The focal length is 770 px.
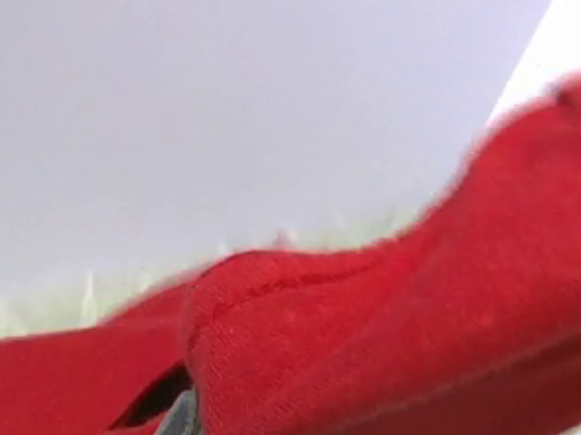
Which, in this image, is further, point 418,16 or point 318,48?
point 418,16

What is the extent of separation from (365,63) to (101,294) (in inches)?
13.29

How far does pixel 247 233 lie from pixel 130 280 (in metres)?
0.16

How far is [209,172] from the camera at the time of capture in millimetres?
754

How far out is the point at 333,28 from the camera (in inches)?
28.39

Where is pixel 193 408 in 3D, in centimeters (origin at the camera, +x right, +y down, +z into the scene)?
(-1.7, 3.3, 12.9)

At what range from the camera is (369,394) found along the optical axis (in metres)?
0.12

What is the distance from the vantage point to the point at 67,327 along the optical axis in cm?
68.1

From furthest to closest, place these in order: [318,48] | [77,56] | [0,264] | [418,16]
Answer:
[418,16], [318,48], [0,264], [77,56]

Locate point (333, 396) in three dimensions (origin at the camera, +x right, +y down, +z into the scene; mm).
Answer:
(7, 28, 117)

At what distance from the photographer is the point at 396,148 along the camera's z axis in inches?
35.79

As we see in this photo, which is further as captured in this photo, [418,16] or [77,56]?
[418,16]

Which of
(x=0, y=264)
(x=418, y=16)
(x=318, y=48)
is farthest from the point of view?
(x=418, y=16)

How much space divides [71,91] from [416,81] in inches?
15.22

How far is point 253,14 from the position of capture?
2.153ft

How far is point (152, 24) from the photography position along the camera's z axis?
60.6cm

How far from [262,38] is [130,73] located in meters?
0.12

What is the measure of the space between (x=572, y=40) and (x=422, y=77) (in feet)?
0.55

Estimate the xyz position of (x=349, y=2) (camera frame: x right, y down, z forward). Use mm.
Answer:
(51, -186, 709)

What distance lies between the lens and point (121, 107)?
0.64 metres

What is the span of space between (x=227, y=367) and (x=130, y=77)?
0.54m

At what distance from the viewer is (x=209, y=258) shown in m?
0.81
